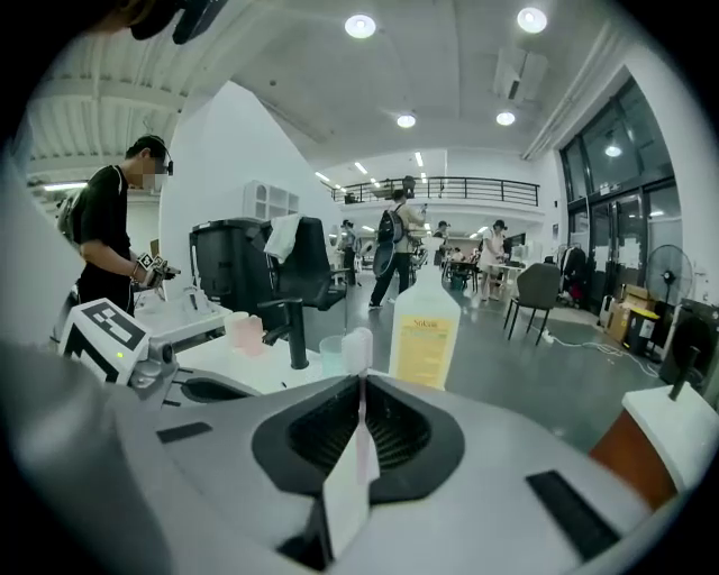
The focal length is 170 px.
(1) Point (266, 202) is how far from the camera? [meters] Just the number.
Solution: 2.24
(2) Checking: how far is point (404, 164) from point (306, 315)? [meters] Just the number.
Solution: 6.12
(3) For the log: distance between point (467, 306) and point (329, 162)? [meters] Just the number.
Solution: 6.65
